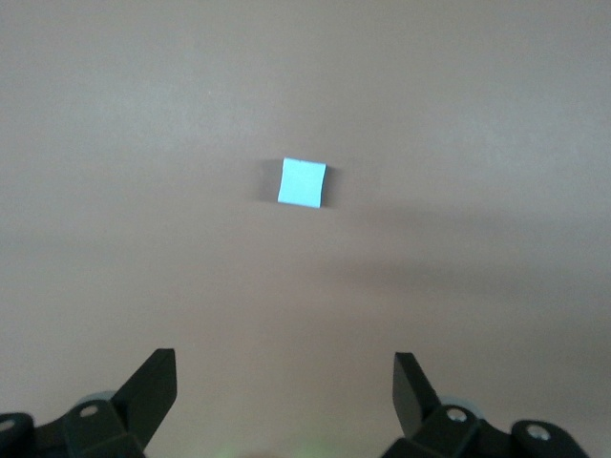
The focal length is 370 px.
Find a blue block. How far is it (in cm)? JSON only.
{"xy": [302, 176], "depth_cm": 51.2}
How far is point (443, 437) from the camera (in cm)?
9.5
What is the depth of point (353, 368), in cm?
62.5
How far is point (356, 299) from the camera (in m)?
0.603
